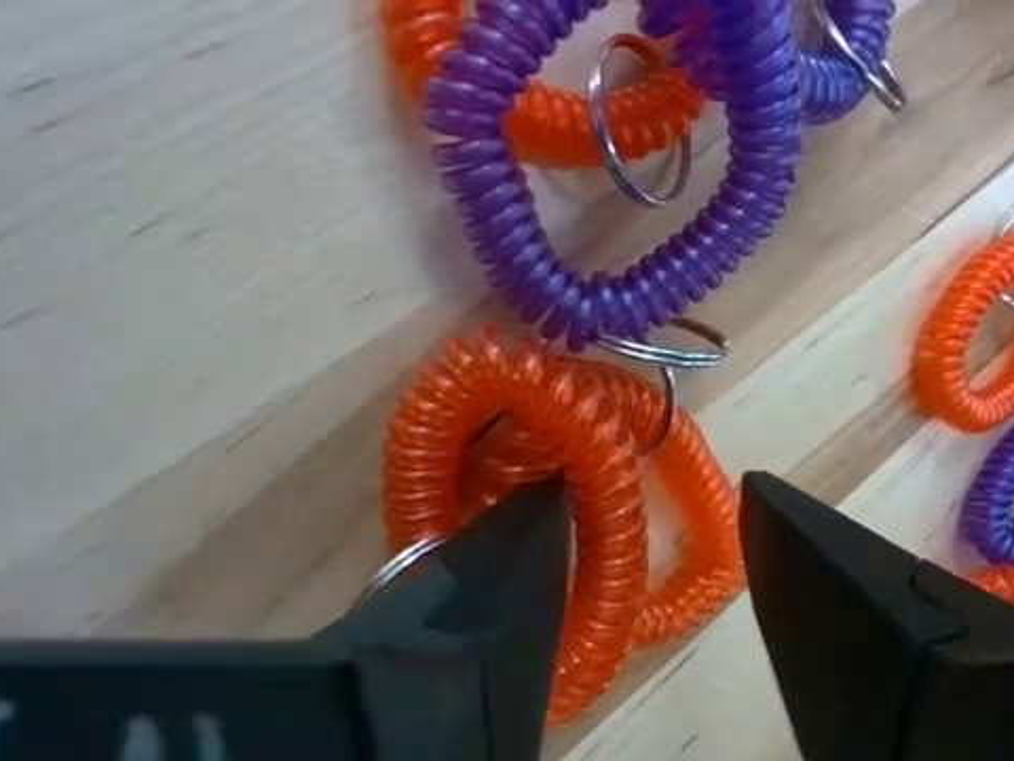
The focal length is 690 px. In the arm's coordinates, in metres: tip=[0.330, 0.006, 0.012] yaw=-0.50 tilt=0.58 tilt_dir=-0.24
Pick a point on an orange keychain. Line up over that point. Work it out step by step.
Orange keychain: at (632, 518)
Going straight down, the gripper lands at: (651, 498)
Gap right in the image ~ -0.011 m
Gap up in the image ~ 0.002 m
Image right, in the arm's axes = (cos(yaw), sin(yaw)) = (cos(-0.50), sin(-0.50)) = (0.878, -0.479)
Image up, in the arm's axes = (-sin(yaw), cos(yaw)) = (0.479, 0.878)
Move = gap right * image right + gap up * image up = -0.011 * (0.878, -0.479) + 0.002 * (0.479, 0.878) = (-0.009, 0.007) m
Goal = tip + move = (0.330, 0.006) + (-0.009, 0.007) = (0.321, 0.013) m
Distance to move = sqrt((-0.009)**2 + 0.007**2) = 0.011 m
Lined up before moving (within 0.02 m)? 0.011 < 0.02, so yes
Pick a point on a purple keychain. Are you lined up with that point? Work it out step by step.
Purple keychain: at (736, 201)
Going straight down, the gripper lands at: (651, 498)
Gap right in the image ~ 0.000 m
Gap up in the image ~ 0.046 m
Image right, in the arm's axes = (cos(yaw), sin(yaw)) = (cos(-0.50), sin(-0.50)) = (0.878, -0.479)
Image up, in the arm's axes = (-sin(yaw), cos(yaw)) = (0.479, 0.878)
Move = gap right * image right + gap up * image up = 0.000 * (0.878, -0.479) + 0.046 * (0.479, 0.878) = (0.022, 0.040) m
Goal = tip + move = (0.330, 0.006) + (0.022, 0.040) = (0.352, 0.046) m
Distance to move = sqrt(0.022**2 + 0.040**2) = 0.046 m
Lined up (within 0.02 m)? 0.046 >= 0.02, so no
